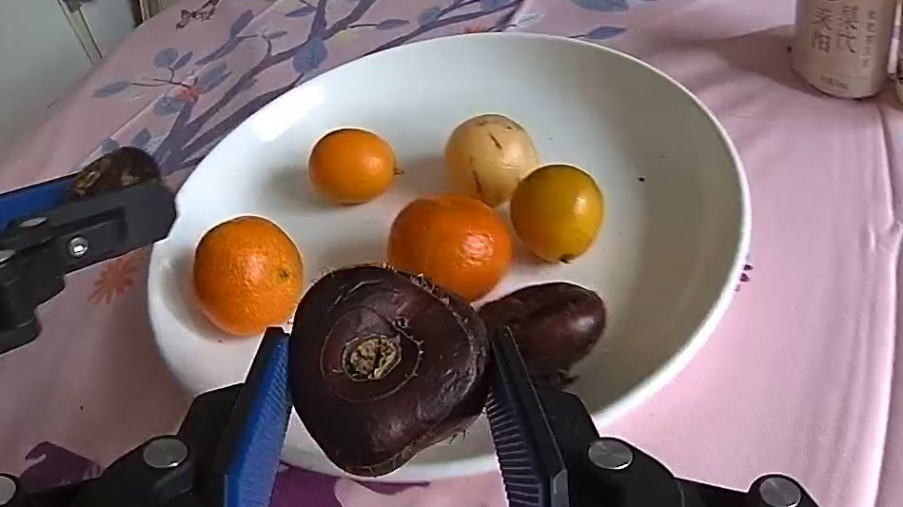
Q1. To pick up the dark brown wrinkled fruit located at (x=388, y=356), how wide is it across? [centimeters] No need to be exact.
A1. 4 centimeters.

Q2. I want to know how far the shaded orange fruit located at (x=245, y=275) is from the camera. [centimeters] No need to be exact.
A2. 21 centimeters.

